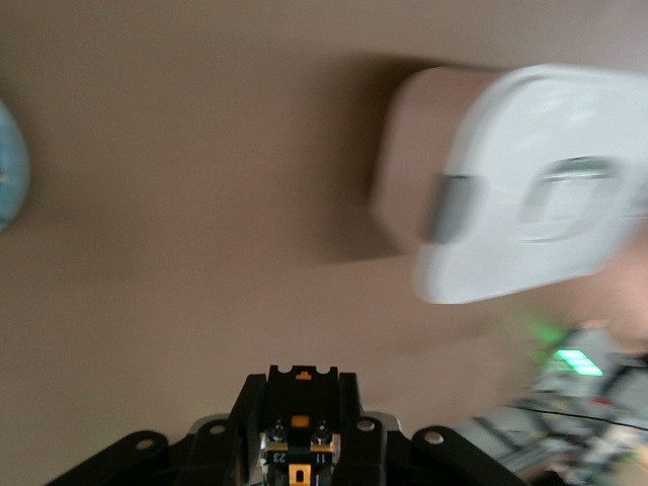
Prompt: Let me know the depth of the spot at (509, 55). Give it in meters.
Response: Approximately 0.462 m.

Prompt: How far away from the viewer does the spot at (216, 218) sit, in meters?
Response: Approximately 0.411 m.

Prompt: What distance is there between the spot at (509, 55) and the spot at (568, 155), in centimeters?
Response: Approximately 17.7 cm.

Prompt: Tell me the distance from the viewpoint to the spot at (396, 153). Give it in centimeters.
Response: Approximately 40.2 cm.

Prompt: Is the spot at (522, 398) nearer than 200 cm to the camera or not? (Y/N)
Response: Y.

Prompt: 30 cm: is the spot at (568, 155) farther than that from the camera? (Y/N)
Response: Y.

